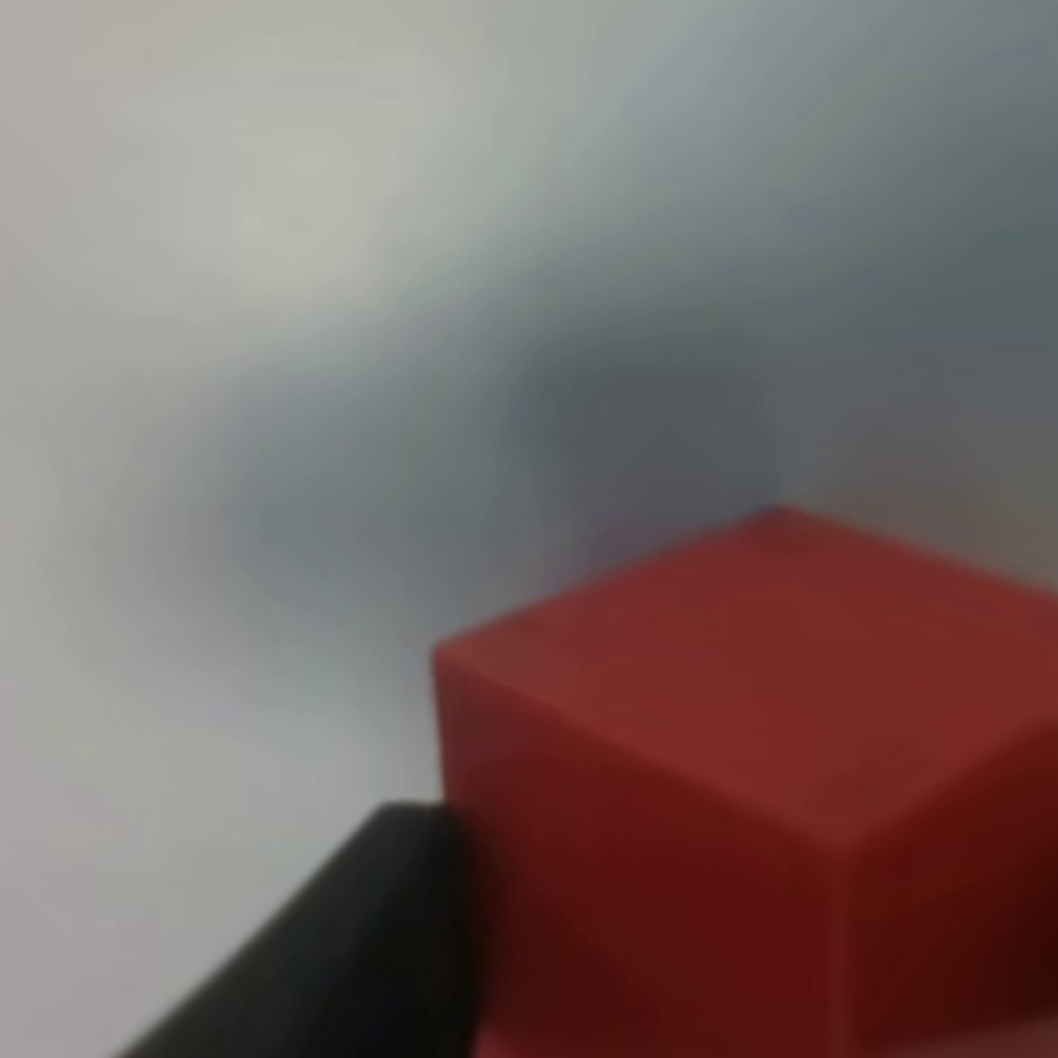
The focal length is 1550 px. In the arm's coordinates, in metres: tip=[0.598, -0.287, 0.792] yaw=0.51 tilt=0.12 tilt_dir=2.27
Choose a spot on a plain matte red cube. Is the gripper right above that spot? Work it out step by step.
Plain matte red cube: pixel (794, 778)
Going straight down, the gripper lands at: (750, 666)
Gap right in the image ≈ 0.002 m
Gap up in the image ≈ 0.014 m, ignoring height (the point only appears below the landing spot because of the viewpoint)
Image right, in the arm's axes = (cos(yaw), sin(yaw)) = (cos(0.51), sin(0.51)) = (0.873, 0.488)
Image up, in the arm's axes = (-sin(yaw), cos(yaw)) = (-0.488, 0.873)
Move = gap right * image right + gap up * image up = 0.002 * (0.873, 0.488) + 0.014 * (-0.488, 0.873) = (-0.005, 0.013) m
Target = tip + move = (0.598, -0.287) + (-0.005, 0.013) = (0.593, -0.274) m
Distance to move = sqrt((-0.005)^2 + 0.013^2) = 0.014 m
Lined up (within 0.02 m)? 0.014 < 0.02, so yes
